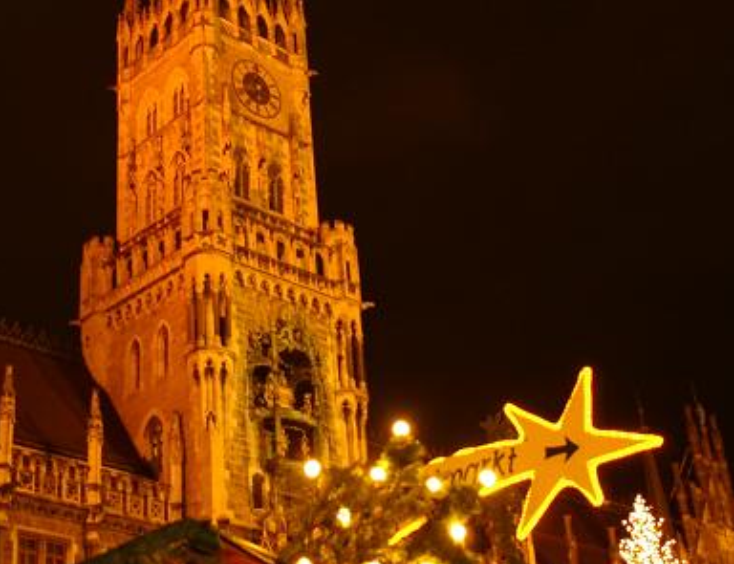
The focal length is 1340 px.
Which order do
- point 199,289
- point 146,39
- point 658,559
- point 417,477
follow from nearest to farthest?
point 417,477 → point 658,559 → point 199,289 → point 146,39

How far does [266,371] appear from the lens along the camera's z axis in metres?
47.9

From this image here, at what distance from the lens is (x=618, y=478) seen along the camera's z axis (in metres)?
74.9

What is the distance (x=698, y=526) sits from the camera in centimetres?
6777

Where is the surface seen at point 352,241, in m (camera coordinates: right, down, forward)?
(-0.59, -1.62, 53.67)

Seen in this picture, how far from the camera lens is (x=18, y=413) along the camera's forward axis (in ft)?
147

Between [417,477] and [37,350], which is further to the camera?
[37,350]

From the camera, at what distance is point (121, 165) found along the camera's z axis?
54.5 meters

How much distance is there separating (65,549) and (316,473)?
99.5 feet

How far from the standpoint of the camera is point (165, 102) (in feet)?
176

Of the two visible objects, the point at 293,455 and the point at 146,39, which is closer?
the point at 293,455

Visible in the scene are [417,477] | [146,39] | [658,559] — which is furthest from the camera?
[146,39]

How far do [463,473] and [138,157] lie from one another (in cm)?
4087

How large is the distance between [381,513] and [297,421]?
1415 inches

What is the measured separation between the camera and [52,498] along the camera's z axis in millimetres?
41400

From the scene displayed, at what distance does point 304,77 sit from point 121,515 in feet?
70.8

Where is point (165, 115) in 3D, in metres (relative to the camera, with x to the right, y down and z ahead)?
(-8.12, -6.70, 53.41)

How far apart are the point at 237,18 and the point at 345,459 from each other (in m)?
19.2

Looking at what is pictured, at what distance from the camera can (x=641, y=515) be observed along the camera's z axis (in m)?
38.2

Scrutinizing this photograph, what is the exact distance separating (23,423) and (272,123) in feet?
54.5

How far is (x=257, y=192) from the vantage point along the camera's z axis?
5178 centimetres

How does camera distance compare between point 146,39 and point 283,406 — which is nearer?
point 283,406

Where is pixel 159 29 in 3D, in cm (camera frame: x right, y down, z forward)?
(-876, -1066, 5583)
